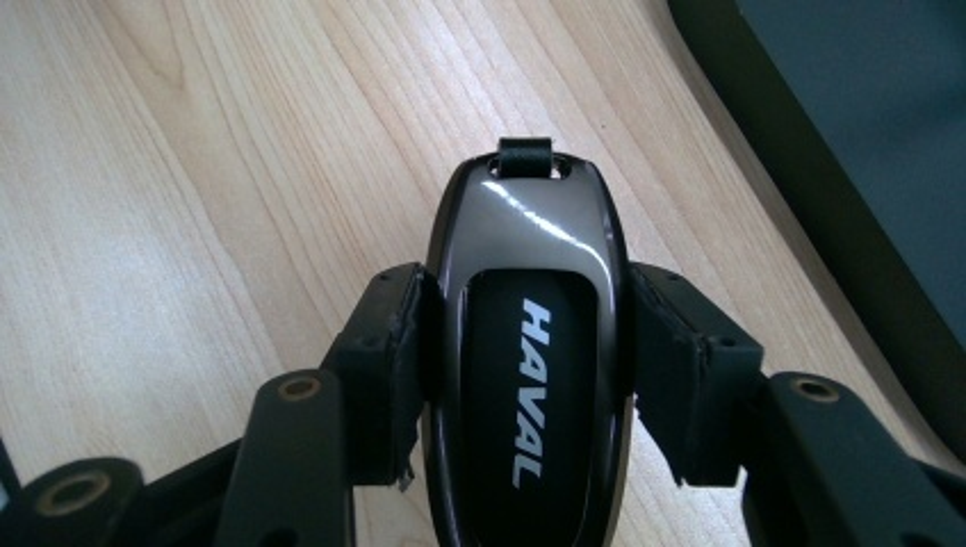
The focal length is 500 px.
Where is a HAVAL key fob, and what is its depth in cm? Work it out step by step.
Location: (527, 386)
Opposite edges: (431, 341), (618, 341)
Span in pixels = 618 - 431 = 187 px
Physical span: about 3.4 cm
Distance from the camera = focal length * physical span / span in pixels = 500 * 3.4 / 187 = 9.1 cm
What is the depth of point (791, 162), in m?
0.159
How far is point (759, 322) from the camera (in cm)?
16.6
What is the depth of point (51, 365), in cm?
16.0
